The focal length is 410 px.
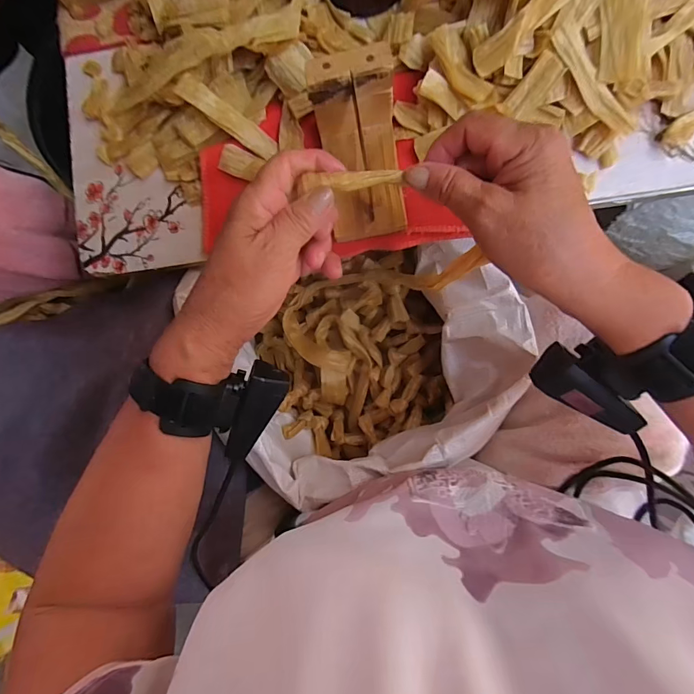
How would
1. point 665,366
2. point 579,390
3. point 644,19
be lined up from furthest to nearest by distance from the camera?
point 644,19 → point 579,390 → point 665,366

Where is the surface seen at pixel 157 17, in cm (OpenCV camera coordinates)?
(-16.6, -28.8, 35.1)

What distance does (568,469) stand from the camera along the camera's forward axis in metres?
0.36

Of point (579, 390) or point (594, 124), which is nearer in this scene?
point (579, 390)

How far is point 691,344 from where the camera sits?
0.697 feet

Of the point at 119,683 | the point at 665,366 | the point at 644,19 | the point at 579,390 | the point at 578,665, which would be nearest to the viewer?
the point at 578,665

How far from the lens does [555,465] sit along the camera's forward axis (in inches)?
14.26

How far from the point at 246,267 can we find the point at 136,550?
0.608 feet

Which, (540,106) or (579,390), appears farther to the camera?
(540,106)

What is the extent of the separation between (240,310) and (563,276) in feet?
0.58

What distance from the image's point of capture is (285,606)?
0.19 metres

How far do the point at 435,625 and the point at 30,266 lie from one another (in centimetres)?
57.3

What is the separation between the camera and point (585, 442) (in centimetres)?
34.9

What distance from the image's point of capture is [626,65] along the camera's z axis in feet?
1.01

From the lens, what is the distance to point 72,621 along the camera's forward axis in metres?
0.22

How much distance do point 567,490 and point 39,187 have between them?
677 mm

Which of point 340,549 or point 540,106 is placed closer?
point 340,549

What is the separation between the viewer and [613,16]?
304mm

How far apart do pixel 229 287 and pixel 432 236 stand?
18.6cm

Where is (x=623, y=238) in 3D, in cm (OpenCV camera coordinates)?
(44.1, -17.3, 66.8)

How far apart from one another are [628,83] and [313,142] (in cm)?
24.7

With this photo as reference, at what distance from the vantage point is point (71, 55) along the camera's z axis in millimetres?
402

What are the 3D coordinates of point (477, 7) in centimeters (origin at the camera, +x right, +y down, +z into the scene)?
(10.1, -26.4, 32.0)
